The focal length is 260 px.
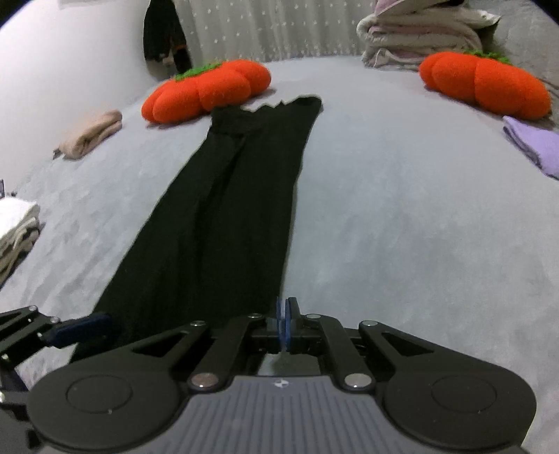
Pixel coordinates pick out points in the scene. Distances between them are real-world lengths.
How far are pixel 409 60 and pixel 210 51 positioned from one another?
2.181 meters

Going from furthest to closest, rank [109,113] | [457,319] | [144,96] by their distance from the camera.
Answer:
[144,96]
[109,113]
[457,319]

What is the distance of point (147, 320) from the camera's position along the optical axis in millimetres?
179

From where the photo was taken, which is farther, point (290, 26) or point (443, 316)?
point (290, 26)

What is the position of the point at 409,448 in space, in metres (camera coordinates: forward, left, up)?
(0.032, -0.024, -0.038)

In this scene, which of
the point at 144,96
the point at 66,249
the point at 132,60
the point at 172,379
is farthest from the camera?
the point at 132,60

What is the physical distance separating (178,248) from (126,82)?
8.364ft

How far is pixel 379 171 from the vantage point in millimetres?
277

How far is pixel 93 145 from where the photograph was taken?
2.202 ft

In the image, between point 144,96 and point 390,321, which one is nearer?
point 390,321

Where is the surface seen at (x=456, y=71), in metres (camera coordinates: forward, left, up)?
(0.391, -0.399, 0.388)

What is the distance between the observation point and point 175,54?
6.631 feet

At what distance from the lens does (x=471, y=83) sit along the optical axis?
1.232 ft

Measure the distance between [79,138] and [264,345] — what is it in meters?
0.937

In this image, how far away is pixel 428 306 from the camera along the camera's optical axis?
6.15 inches

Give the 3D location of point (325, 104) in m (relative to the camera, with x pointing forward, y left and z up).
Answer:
(0.486, -0.094, 0.289)

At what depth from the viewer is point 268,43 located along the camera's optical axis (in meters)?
1.962

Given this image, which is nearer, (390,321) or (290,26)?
(390,321)

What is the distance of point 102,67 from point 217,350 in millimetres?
2564

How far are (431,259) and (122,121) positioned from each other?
1160mm

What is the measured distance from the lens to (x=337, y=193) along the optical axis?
25.9cm

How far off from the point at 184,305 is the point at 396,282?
15.9 cm

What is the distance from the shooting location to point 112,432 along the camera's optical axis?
31 mm
